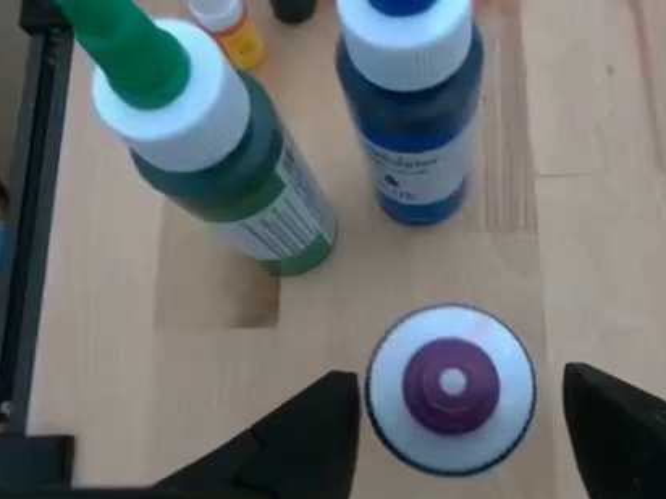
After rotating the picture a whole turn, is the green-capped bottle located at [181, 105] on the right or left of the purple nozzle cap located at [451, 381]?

Left.

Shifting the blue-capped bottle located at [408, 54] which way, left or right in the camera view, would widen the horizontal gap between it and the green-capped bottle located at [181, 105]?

Right.

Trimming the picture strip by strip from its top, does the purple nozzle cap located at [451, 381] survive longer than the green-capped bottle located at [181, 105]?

Yes.

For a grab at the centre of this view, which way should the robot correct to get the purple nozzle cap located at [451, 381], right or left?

Right.

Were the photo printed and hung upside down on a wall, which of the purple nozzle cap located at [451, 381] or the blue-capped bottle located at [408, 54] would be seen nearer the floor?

The blue-capped bottle.

